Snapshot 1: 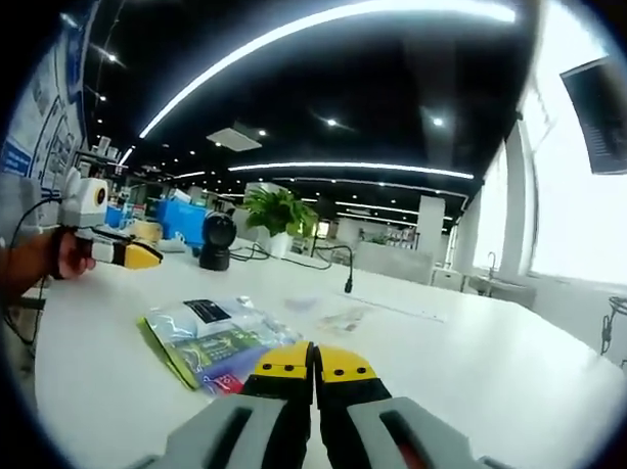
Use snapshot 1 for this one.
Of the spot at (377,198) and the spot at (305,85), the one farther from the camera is the spot at (377,198).
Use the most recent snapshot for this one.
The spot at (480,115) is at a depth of 1.89 meters.
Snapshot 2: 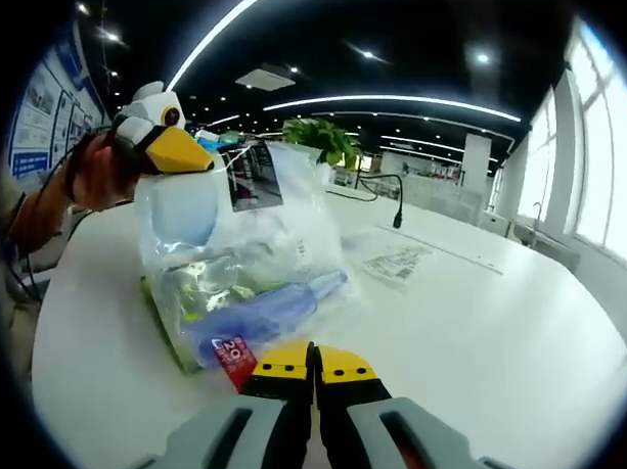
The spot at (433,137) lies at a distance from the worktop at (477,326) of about 5.81 meters.
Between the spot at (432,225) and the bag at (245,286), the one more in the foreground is the bag at (245,286).
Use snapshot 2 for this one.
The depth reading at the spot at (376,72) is 2.76 meters.
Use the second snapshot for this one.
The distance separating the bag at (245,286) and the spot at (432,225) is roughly 0.56 meters.
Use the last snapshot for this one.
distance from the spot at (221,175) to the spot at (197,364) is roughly 0.12 meters
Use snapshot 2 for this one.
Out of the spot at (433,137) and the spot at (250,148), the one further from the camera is the spot at (433,137).
